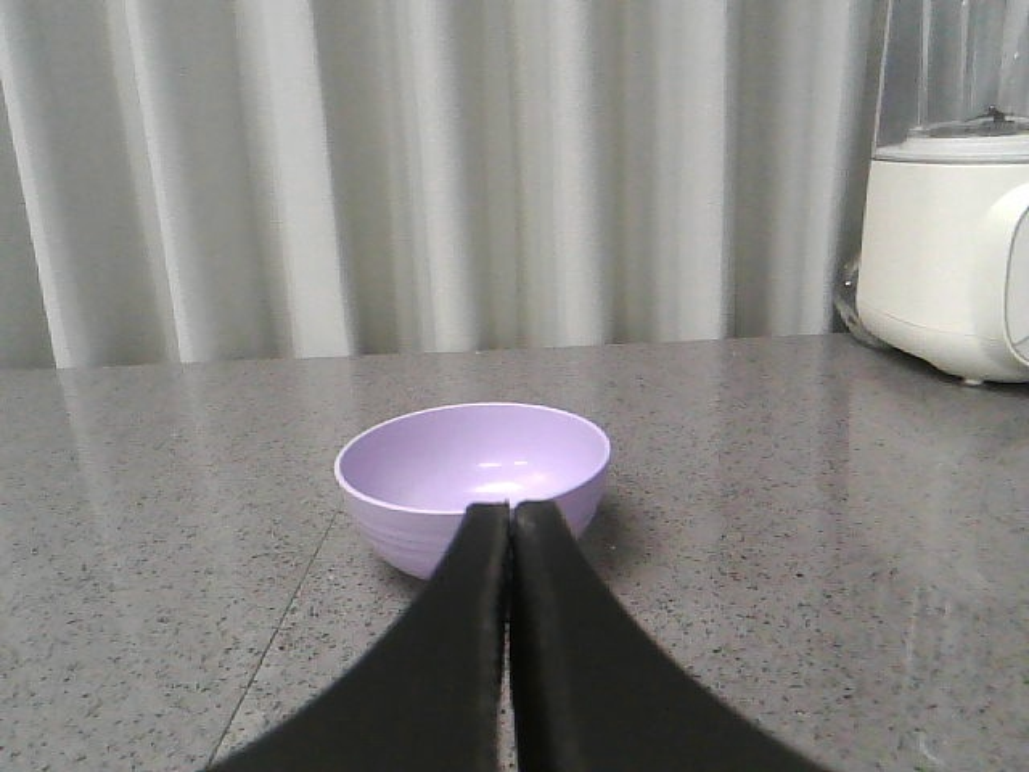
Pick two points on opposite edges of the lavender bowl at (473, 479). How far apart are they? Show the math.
Physical size ≈ 12.7 cm
Edges: (350, 514), (609, 441)
Size in the image = sqrt((609 - 350)^2 + (514 - 441)^2) = 269 px
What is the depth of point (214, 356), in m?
0.798
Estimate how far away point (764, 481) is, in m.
0.465
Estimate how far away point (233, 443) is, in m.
0.573
